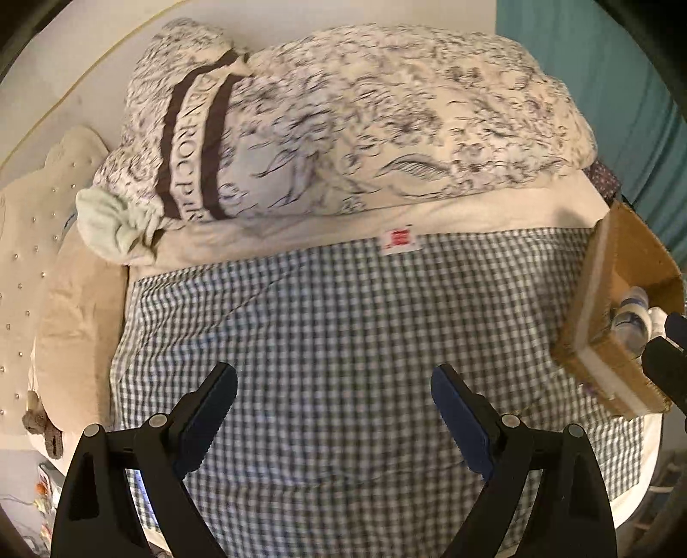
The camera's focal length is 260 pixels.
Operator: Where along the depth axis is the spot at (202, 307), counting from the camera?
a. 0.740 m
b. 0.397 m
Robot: b.
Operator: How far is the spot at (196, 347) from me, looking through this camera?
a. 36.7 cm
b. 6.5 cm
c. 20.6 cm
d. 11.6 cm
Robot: a.
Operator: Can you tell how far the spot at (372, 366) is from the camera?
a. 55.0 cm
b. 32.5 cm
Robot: b.
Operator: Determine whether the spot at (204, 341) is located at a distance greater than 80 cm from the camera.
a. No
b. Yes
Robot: a.
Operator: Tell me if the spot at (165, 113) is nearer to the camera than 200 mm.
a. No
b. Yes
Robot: a.
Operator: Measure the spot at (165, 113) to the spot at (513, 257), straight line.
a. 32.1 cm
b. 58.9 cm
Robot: b.
